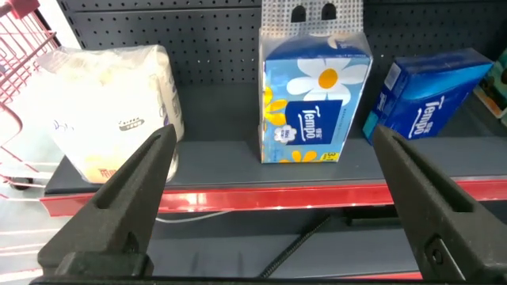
which direction does the blue box at pixel (430, 82) need to be dragged to reach the glossy red edge strip, right or left? Left.
Is the teal box at pixel (315, 66) more than 6.7 cm in width? Yes or no? Yes.
To get the blue box at pixel (430, 82) over to the teal box at pixel (315, 66), would it have to go right or left in the image? Left.
Picture-wise, does getting the teal box at pixel (315, 66) to the glossy red edge strip require moving it down or up? Down.
